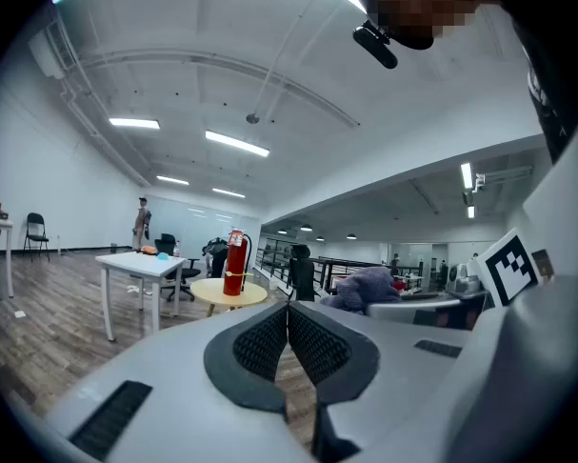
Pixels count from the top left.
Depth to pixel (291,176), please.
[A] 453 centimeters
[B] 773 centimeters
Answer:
[A]
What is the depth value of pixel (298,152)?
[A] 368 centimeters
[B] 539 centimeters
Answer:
[A]
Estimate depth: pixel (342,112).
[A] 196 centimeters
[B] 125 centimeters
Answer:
[A]
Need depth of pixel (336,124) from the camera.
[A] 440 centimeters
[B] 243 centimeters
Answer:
[B]
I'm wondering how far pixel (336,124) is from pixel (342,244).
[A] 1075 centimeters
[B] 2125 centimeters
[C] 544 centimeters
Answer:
[C]
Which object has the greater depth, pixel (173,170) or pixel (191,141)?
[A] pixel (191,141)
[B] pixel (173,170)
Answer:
[B]
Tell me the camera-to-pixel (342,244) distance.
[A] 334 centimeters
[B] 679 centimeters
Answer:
[B]
